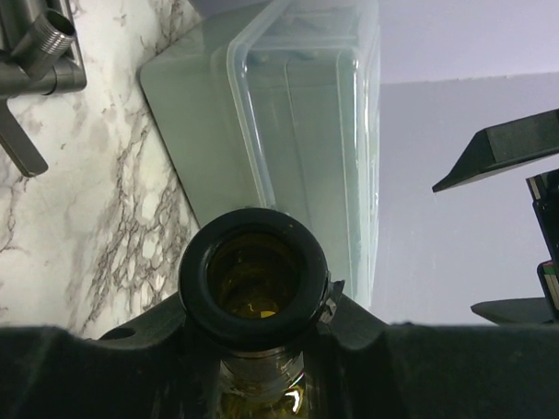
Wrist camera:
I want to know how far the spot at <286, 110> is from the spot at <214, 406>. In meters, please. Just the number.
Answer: 0.277
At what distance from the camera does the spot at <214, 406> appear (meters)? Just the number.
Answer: 0.093
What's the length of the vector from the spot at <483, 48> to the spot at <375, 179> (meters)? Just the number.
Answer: 0.284
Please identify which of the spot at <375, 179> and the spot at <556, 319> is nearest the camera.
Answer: spot at <556, 319>
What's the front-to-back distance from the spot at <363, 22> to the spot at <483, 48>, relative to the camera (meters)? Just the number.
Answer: 0.201
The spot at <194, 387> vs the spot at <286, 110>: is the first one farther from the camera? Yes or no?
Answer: No
